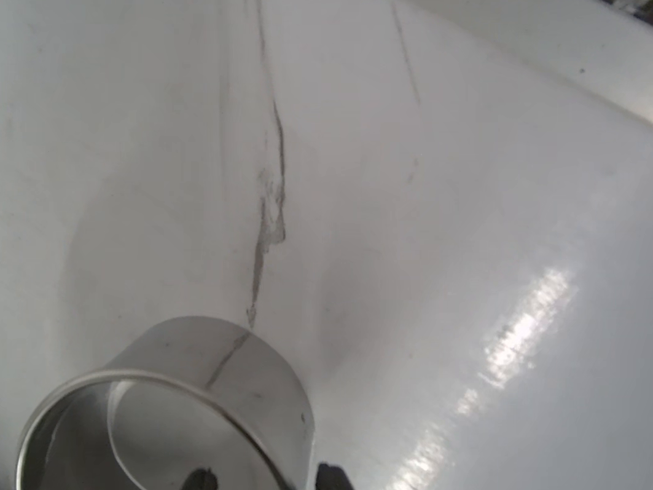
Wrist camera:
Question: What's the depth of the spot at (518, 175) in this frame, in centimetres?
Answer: 10.3 cm

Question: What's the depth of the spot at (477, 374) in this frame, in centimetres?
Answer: 11.2 cm

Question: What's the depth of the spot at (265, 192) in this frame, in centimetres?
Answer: 10.6 cm

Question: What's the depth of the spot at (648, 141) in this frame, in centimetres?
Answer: 10.1 cm

